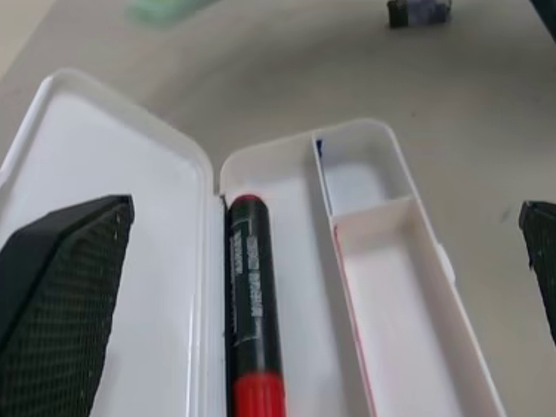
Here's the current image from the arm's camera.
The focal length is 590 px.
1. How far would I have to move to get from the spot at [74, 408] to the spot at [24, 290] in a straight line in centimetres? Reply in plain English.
Looks like 2.1 centimetres.
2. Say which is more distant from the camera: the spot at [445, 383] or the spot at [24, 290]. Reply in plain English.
Looks like the spot at [445, 383].
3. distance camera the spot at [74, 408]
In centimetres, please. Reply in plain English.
About 7.8 centimetres from the camera.
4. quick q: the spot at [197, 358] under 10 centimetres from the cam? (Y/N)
N
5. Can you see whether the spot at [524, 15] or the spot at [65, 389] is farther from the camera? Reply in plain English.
The spot at [524, 15] is the farther one.
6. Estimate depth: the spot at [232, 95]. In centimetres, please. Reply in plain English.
Depth: 35.1 centimetres.
